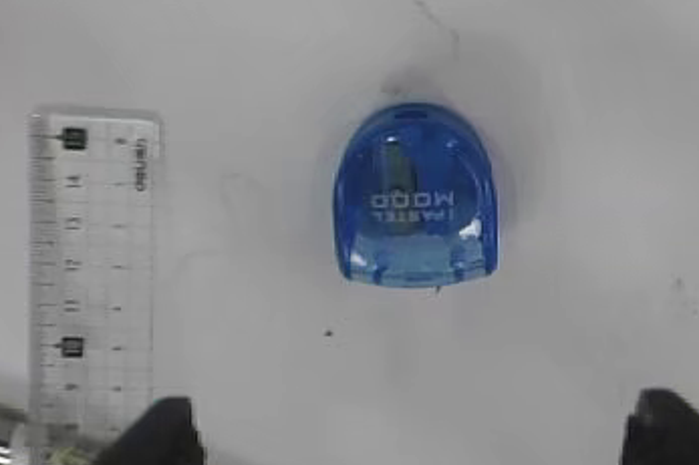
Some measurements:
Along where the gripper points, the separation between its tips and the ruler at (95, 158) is five inches.
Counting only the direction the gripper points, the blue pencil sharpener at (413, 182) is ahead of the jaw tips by four inches.
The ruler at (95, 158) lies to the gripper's left.
